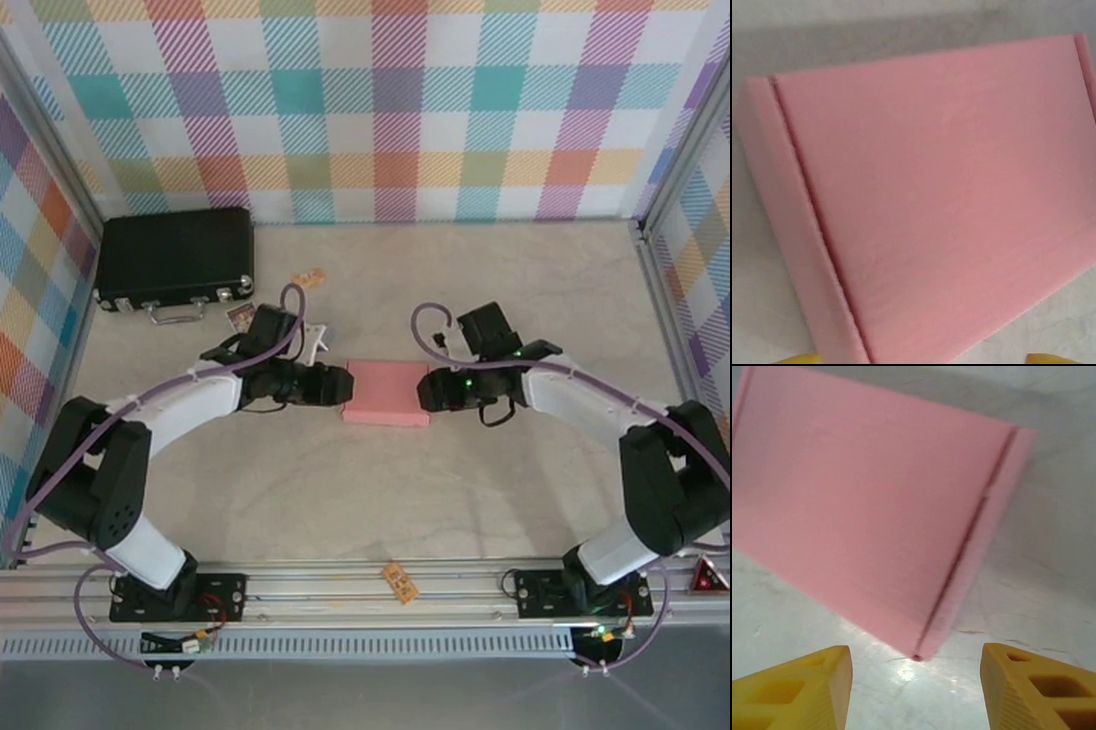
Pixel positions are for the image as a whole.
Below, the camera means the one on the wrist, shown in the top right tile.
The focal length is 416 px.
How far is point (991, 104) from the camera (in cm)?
15.4
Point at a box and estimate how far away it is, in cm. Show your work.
Location: (947, 199)
Opposite edges: (905, 57), (972, 344)
Span in pixels = sqrt((972 - 905)^2 + (344 - 57)^2) = 295 px
Real span: about 9.9 cm
Distance = focal length * real span / span in pixels = 416 * 9.9 / 295 = 14.0 cm
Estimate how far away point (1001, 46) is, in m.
0.159
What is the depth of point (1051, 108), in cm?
17.3
